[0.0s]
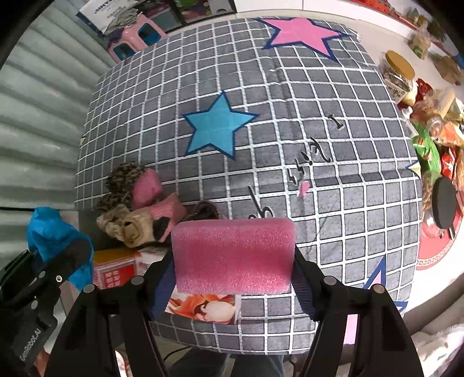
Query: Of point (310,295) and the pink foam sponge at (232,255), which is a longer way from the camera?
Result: pink foam sponge at (232,255)
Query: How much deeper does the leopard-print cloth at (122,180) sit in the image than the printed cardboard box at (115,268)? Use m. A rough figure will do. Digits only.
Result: 0.07
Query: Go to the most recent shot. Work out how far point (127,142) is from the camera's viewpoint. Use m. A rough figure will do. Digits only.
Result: 0.32
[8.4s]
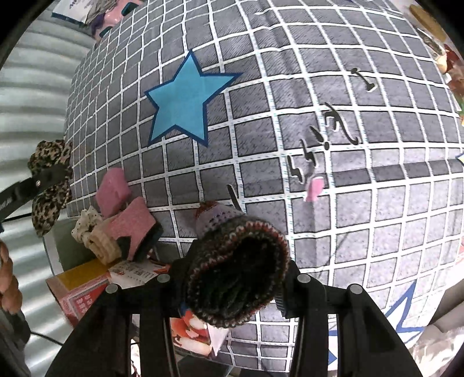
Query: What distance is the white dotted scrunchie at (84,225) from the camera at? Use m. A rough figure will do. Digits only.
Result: 0.21
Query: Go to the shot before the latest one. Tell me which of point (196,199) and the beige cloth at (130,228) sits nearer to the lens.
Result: beige cloth at (130,228)
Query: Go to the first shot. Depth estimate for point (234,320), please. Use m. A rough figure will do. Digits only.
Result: 0.19
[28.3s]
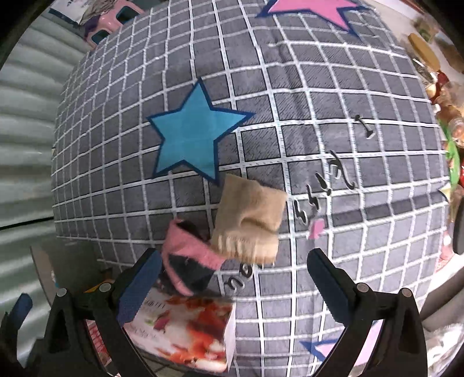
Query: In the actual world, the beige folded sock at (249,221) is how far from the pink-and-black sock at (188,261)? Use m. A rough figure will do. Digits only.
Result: 0.07
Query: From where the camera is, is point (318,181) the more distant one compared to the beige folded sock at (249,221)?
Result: Yes
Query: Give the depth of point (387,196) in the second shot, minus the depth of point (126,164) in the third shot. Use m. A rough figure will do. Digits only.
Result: -0.09
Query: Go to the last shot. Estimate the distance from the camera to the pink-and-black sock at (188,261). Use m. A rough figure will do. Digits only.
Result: 0.16
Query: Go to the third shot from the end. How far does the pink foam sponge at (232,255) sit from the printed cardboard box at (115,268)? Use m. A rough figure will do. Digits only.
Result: 0.19
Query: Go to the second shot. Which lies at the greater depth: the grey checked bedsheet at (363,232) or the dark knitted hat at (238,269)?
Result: grey checked bedsheet
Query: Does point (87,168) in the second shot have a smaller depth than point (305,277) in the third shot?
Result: No
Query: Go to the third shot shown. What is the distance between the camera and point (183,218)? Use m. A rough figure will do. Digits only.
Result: 0.20
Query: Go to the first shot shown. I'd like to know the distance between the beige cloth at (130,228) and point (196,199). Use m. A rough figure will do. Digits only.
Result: 0.11
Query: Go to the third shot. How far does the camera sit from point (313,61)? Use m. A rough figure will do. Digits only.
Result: 0.15
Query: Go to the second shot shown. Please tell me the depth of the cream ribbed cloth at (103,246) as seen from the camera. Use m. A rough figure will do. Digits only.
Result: 0.16
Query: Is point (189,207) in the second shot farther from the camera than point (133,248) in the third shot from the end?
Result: No
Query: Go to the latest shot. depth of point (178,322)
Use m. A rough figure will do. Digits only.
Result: 0.15
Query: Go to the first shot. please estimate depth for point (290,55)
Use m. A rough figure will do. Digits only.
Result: 0.26
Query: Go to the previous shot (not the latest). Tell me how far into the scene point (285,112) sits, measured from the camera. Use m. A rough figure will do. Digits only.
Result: 0.15
